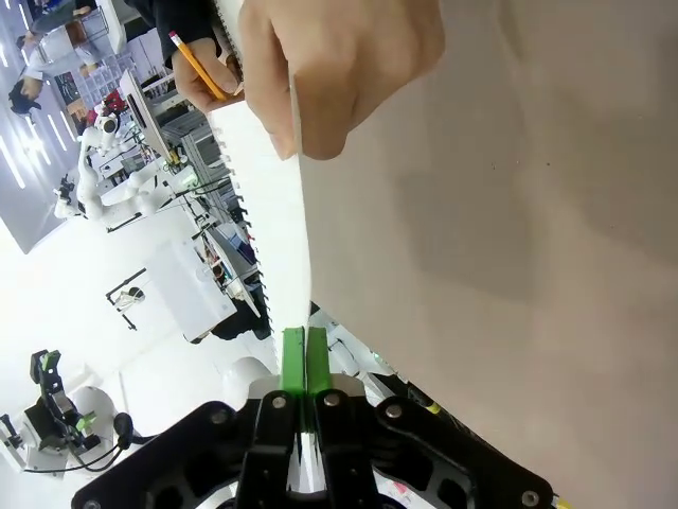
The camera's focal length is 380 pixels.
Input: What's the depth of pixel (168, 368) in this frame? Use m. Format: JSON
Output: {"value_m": 3.210}
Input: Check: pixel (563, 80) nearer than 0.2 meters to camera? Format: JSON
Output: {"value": true}
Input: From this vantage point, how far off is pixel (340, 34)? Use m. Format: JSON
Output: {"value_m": 0.106}
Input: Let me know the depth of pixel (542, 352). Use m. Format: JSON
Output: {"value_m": 0.250}
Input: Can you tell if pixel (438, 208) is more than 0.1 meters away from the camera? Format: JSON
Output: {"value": true}
